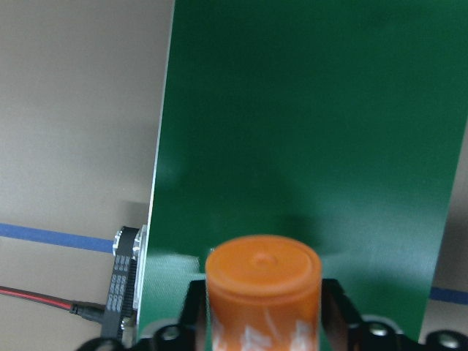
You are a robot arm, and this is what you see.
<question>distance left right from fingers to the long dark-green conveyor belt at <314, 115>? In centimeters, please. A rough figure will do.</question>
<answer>3 centimeters right</answer>
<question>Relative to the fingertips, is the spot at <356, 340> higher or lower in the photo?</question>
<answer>lower</answer>
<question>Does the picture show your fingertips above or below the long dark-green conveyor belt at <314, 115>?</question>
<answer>below</answer>
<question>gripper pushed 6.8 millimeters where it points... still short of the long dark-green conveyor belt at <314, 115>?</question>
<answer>yes</answer>
